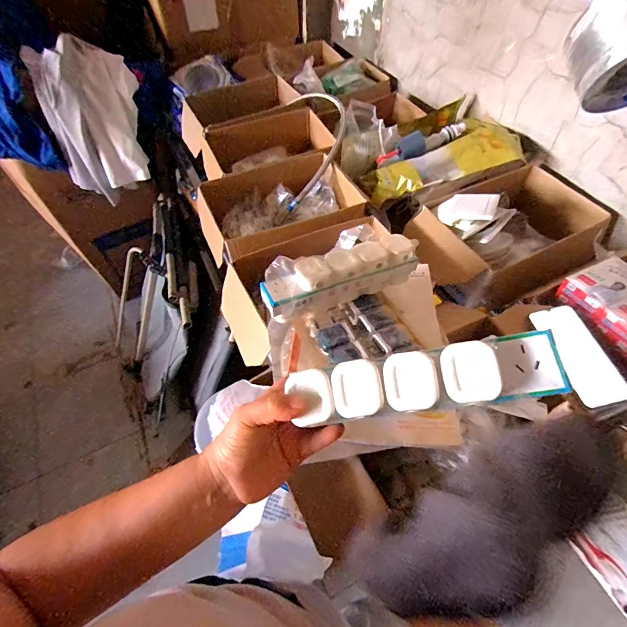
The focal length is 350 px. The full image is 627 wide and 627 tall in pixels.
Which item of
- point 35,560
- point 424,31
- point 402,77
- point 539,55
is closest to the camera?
point 35,560

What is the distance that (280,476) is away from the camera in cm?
30.6

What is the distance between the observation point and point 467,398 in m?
0.262

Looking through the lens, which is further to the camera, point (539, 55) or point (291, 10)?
point (291, 10)

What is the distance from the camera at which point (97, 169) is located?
130.0 cm

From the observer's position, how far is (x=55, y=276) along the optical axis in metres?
1.517

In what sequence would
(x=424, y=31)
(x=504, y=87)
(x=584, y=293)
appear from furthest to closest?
(x=424, y=31), (x=504, y=87), (x=584, y=293)

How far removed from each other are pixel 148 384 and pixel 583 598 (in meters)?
1.633

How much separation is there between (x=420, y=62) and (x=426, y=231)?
0.705 meters

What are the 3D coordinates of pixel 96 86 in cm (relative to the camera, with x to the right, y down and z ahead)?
(-70.8, -73.9, 114.3)

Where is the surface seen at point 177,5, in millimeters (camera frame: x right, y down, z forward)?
(-469, -1065, 1213)

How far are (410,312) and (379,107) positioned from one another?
0.903 metres

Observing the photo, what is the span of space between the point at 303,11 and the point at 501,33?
2.906ft

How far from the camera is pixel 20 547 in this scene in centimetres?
28.2

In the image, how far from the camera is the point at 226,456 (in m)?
0.289

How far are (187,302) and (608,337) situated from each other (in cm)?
91.6

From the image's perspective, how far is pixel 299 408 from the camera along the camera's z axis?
28.6 cm

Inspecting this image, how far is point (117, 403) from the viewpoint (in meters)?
1.403

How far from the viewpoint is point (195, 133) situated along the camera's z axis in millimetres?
1182

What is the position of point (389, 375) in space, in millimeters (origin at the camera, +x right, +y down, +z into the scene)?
(61, 50, 282)

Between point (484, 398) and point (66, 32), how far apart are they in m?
1.433

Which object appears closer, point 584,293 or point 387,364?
point 387,364
